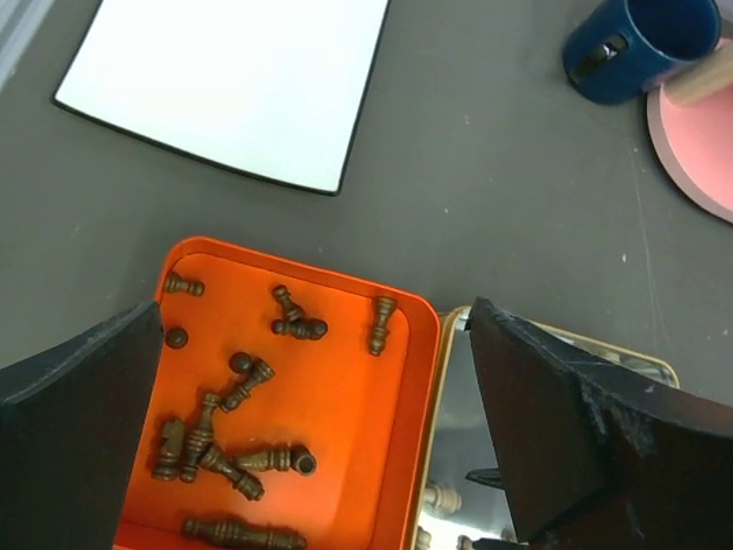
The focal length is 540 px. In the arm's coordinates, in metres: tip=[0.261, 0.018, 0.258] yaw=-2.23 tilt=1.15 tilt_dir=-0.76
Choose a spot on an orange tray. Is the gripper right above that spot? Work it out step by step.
Orange tray: at (337, 400)
Going straight down, the gripper lands at: (242, 360)
Gap right in the image: about 0.070 m
Gap up in the image: about -0.027 m
Image right, in the arm's axes = (cos(yaw), sin(yaw)) = (cos(-2.23), sin(-2.23)) = (-0.612, -0.790)
Image up, in the arm's axes = (-sin(yaw), cos(yaw)) = (0.790, -0.612)
Move = gap right * image right + gap up * image up = 0.070 * (-0.612, -0.790) + (-0.027) * (0.790, -0.612) = (-0.064, -0.039) m
Goal = tip + move = (0.261, 0.018) + (-0.064, -0.039) = (0.197, -0.021) m
Length of the move = sqrt((-0.064)^2 + (-0.039)^2) = 0.075 m
Lined up (within 0.02 m)? 0.075 >= 0.02, so no
